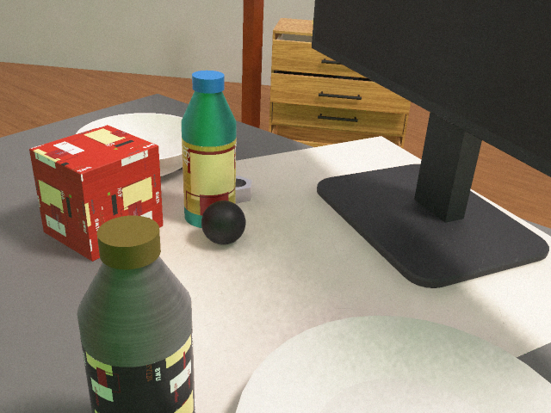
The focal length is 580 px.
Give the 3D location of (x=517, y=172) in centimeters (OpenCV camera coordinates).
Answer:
(108.7, -15.3, 256.0)

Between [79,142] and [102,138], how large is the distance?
21 millimetres

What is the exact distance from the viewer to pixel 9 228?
1.886 ft

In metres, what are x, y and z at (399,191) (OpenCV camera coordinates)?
(0.143, -0.017, 0.661)

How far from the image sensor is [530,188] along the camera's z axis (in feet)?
7.96

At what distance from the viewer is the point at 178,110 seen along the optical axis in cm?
89.0

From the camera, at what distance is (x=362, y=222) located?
0.59 meters

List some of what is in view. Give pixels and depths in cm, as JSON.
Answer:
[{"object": "ball", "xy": [223, 222], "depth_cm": 53.9}, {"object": "bottle", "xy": [207, 146], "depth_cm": 54.6}, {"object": "box", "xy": [95, 184], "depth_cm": 50.3}, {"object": "monitor", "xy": [506, 95], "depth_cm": 48.4}]

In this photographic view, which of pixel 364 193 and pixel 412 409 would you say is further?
pixel 364 193

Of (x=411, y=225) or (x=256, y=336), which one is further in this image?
(x=411, y=225)

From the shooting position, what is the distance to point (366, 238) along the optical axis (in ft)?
1.90

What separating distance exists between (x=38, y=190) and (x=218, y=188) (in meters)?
0.17

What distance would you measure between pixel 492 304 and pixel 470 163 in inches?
5.89

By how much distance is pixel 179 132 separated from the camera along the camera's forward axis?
29.37 inches

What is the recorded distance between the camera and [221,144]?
0.55 metres

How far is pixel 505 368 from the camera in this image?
40.6 centimetres

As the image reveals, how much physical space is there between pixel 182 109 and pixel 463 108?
484 millimetres

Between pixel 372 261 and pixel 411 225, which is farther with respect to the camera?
pixel 411 225
